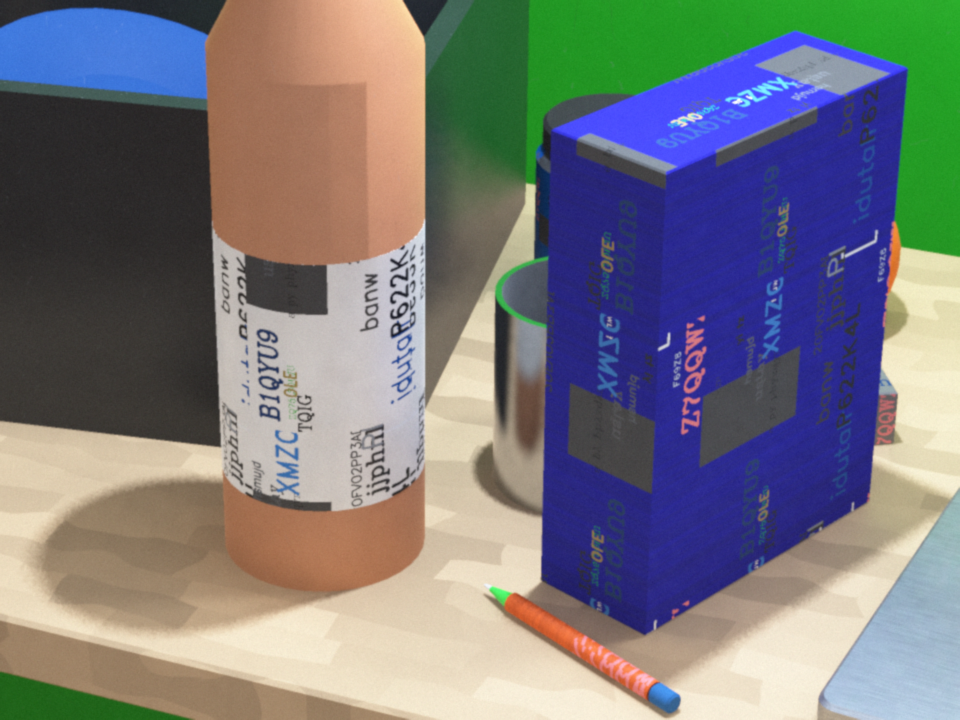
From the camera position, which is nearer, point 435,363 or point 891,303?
point 435,363

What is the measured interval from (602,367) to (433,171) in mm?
203

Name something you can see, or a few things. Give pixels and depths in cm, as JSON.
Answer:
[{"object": "pen", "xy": [588, 650], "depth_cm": 110.2}]

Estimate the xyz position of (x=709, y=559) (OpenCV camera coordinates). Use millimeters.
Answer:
(97, 84, 1140)

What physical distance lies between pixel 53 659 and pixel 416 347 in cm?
20.1

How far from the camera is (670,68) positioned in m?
1.70

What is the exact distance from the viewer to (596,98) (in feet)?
4.50

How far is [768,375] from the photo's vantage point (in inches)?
44.28

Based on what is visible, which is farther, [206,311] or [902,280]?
[902,280]

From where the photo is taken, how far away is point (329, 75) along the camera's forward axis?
104.4cm

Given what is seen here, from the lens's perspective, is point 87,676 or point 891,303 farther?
point 891,303

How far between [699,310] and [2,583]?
1.065 feet

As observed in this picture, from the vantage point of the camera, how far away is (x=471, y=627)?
112.9cm

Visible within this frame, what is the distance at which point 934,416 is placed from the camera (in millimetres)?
1293

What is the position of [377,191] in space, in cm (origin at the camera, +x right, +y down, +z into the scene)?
(-4.1, -6.7, 107.4)

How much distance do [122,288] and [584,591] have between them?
0.856 ft

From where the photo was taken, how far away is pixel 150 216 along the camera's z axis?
121.1 centimetres

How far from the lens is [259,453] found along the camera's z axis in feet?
3.70
